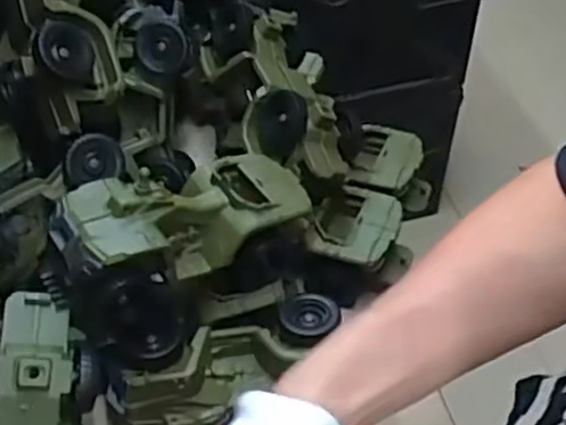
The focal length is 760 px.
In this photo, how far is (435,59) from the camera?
1343mm

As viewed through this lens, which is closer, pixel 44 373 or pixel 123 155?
pixel 44 373

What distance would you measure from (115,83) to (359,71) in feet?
2.637

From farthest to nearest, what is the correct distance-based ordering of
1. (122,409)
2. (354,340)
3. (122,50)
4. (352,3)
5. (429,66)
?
(429,66) > (352,3) > (122,50) > (122,409) > (354,340)

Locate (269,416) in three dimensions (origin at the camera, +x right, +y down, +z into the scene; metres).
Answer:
(-0.006, 0.093, 0.344)

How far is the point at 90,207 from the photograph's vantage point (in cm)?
49.0

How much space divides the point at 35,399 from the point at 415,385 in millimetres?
239

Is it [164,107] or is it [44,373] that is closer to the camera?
[44,373]

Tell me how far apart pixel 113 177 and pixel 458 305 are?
0.886 feet

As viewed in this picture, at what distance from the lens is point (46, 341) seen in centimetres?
48.5

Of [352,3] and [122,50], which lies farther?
[352,3]

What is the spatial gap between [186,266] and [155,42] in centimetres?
18.9

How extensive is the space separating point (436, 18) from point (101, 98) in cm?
84.5

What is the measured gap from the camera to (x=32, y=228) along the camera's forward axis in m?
0.558

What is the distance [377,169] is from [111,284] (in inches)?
10.78

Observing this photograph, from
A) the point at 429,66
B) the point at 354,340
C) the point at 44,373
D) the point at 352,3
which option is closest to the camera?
the point at 354,340

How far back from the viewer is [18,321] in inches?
18.93

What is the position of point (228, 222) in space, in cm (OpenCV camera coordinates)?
(-3.8, 0.7, 52.7)

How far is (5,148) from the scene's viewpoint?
59.4 centimetres

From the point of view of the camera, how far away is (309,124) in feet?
1.971

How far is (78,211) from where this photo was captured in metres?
0.487

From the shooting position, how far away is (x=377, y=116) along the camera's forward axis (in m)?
1.401

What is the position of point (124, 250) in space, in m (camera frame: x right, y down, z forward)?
(-0.098, 0.023, 0.467)
